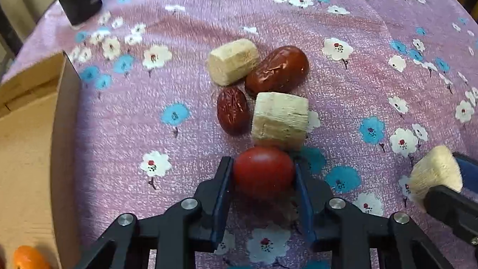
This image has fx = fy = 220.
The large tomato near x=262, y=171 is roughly 3.1 centimeters across.
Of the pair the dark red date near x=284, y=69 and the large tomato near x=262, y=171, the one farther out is the dark red date.
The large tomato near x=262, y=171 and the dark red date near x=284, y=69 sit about 6.9 centimeters from each other.
